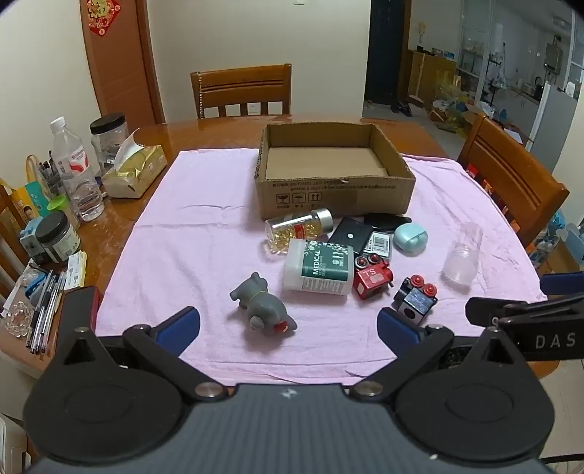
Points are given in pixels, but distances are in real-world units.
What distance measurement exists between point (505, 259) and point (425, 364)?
1.459 ft

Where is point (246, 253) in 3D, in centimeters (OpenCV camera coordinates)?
(-6.0, 1.2, 38.3)

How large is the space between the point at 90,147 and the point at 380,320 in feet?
5.494

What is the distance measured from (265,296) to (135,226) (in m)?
0.299

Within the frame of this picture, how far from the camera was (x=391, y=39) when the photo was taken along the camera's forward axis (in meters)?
2.768

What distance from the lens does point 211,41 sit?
1.628 meters

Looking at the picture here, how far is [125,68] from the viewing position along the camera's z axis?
1377 mm

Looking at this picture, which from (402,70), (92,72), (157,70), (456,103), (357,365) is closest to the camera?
(357,365)

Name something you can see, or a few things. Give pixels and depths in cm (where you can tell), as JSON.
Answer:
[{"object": "glossy wooden dining table", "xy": [226, 127], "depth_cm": 71.0}, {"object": "red paper decoration", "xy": [102, 14]}, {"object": "pink cloth", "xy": [190, 226], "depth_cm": 42.3}]

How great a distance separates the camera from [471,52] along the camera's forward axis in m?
2.483

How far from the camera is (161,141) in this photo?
2.209 feet

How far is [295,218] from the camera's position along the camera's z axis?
0.378 m

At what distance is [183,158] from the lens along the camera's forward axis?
0.589 metres

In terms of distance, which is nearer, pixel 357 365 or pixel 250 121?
pixel 357 365

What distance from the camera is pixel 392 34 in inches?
106.81

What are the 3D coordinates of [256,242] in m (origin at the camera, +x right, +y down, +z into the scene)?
(-0.048, -0.004, 0.399)

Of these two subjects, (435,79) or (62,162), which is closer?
(62,162)

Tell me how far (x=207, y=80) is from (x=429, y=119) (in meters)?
3.174
